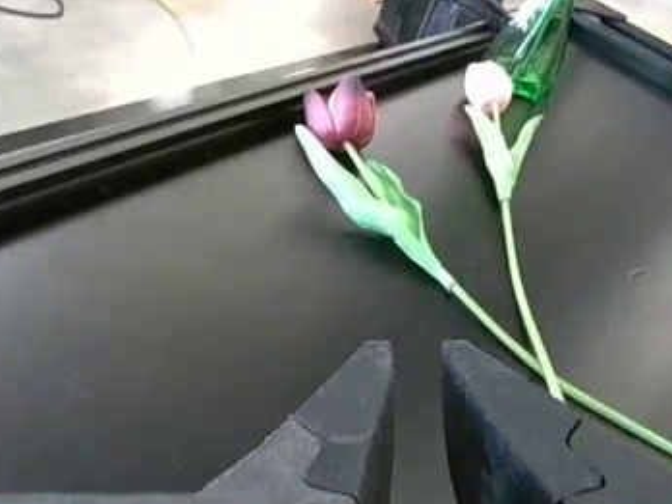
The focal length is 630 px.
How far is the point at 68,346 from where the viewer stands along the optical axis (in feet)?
0.815

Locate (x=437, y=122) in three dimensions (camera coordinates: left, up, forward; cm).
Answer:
(-7.3, 9.2, 44.5)

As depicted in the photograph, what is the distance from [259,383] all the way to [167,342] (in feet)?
0.137

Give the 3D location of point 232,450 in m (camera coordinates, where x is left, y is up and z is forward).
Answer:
(0.038, -0.074, 0.232)

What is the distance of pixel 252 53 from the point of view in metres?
2.176

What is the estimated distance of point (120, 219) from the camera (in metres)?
0.305

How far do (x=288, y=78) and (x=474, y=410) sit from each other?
35.1cm

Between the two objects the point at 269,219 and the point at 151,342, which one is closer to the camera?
the point at 151,342

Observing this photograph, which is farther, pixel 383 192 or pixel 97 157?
pixel 383 192

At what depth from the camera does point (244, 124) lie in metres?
0.378

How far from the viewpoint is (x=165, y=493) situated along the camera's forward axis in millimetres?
216

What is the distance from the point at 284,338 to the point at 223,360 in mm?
29

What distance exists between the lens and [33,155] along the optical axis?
29.6 centimetres

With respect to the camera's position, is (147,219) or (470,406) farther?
(147,219)

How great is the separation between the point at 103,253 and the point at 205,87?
69.63 inches

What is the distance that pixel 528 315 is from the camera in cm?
31.5

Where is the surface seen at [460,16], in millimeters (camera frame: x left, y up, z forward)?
(-113, 214, 564)

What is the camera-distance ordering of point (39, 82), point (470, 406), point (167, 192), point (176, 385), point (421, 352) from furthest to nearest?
point (39, 82) > point (167, 192) > point (421, 352) > point (176, 385) > point (470, 406)

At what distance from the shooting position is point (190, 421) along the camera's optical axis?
0.237 meters

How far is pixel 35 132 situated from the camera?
5.296ft

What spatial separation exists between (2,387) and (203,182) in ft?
0.486

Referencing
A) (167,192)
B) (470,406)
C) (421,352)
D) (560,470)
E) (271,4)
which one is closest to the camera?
(560,470)
